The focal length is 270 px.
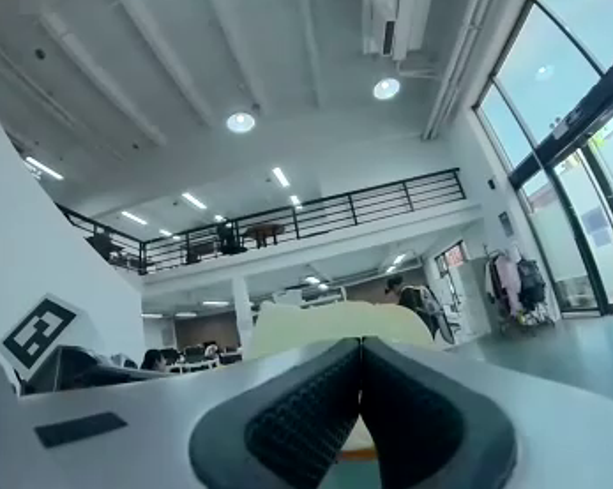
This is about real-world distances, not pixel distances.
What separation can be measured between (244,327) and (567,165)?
6.08 metres

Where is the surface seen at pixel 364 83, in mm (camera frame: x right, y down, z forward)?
(1212, -3613, 5212)

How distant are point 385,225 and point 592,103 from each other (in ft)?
13.11

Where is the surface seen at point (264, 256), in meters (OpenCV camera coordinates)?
(-0.857, 0.254, 5.471)

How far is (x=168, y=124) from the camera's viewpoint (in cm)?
593.0

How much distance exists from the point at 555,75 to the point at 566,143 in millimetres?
984

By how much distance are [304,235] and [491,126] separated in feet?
14.67

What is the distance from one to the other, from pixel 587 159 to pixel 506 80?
205.8 centimetres

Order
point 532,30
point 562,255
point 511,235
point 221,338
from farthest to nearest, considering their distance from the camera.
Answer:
1. point 221,338
2. point 511,235
3. point 562,255
4. point 532,30

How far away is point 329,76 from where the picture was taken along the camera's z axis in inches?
197.17

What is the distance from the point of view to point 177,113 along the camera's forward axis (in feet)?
18.61

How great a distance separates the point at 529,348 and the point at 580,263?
148.9 cm

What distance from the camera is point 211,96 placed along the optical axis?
5.36 metres

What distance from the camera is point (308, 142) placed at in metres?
5.94

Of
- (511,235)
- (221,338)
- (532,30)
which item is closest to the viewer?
(532,30)

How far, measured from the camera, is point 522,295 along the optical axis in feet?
10.69

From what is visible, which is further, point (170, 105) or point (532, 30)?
point (170, 105)

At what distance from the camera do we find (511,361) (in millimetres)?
2765

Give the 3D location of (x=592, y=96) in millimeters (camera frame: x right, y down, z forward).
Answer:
(3230, -1642, 1660)

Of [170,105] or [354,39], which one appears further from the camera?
[170,105]

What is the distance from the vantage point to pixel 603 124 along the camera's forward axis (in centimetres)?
170.3

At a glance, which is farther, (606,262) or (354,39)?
(354,39)

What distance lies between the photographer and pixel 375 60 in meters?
4.62
